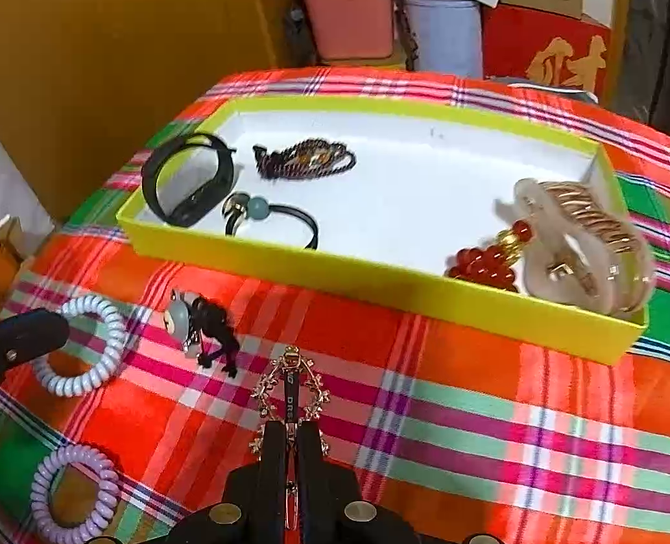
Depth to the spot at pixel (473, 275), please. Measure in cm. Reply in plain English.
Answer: The spot at pixel (473, 275) appears at a camera distance of 16.6 centimetres.
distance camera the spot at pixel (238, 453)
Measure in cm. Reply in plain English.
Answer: The spot at pixel (238, 453) appears at a camera distance of 14.6 centimetres.
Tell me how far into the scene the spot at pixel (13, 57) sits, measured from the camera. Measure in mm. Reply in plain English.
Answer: From where the picture was taken, the spot at pixel (13, 57) is about 584 millimetres away.
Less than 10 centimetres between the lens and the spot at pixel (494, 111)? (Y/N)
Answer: N
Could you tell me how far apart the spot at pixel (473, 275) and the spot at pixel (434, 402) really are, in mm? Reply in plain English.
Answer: Between the spot at pixel (473, 275) and the spot at pixel (434, 402), the distance is 56 millimetres.
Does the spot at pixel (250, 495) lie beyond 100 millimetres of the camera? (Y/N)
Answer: N
